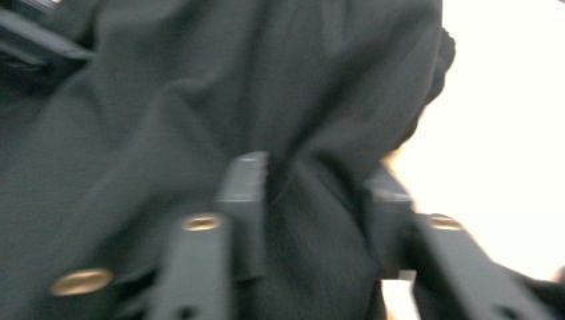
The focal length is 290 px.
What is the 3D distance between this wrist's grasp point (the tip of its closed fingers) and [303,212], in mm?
25

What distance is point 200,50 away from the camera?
5.27 inches

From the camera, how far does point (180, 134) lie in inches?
4.76

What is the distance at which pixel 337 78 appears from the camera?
0.325 ft

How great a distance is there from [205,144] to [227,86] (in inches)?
1.03

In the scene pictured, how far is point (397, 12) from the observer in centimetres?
9.7

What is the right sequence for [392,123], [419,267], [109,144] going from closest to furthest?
[419,267]
[392,123]
[109,144]

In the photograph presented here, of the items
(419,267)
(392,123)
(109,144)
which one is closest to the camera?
(419,267)

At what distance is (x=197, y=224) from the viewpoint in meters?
0.072

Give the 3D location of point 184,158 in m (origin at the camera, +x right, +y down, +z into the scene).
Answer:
(-0.039, -0.001, 0.116)

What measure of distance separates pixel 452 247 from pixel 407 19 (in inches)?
2.98

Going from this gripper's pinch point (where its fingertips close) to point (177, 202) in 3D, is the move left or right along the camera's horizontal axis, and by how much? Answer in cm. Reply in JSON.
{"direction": "left", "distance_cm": 4.8}

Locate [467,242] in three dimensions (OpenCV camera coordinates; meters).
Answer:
(0.043, 0.019, 0.066)

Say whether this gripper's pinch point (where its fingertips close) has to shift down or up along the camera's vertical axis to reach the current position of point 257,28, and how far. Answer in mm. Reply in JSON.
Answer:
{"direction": "up", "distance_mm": 62}

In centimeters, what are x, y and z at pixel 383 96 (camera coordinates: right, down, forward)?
(3.5, -2.2, 9.9)

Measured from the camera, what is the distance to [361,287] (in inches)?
3.08

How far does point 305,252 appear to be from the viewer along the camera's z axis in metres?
0.083

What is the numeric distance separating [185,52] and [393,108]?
3.92 inches

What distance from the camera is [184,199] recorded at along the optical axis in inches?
4.34

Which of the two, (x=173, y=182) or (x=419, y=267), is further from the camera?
(x=173, y=182)

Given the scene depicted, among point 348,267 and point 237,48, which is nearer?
point 348,267

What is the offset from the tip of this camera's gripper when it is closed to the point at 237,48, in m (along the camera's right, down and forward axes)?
(-0.027, -0.055, 0.007)

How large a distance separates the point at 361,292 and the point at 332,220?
21 mm

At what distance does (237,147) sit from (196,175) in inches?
0.78

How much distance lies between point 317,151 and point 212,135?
0.161ft

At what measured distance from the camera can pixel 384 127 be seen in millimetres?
97

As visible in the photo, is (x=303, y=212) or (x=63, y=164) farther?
(x=63, y=164)
